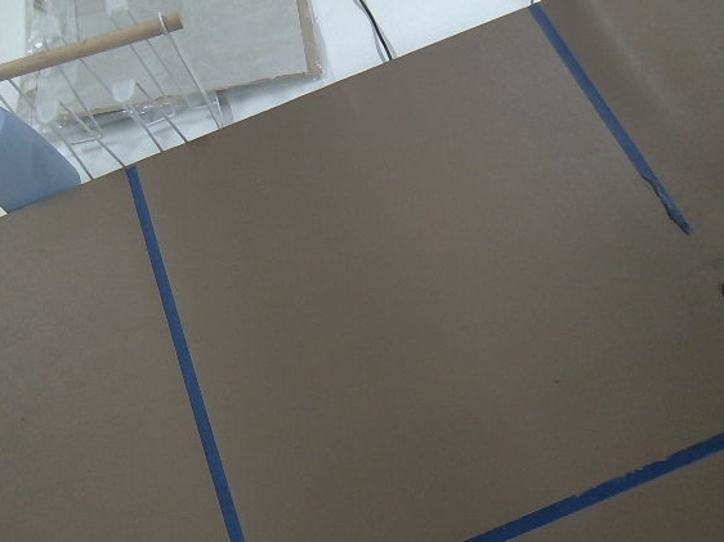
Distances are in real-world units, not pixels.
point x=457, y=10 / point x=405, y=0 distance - 0.062 m
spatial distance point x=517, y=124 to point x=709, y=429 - 0.280 m
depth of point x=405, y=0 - 0.689 m
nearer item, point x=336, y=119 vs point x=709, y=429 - point x=709, y=429
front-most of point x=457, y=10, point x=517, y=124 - point x=517, y=124
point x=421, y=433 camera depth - 0.440 m
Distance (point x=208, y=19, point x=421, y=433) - 0.521 m
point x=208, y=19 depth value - 0.684 m
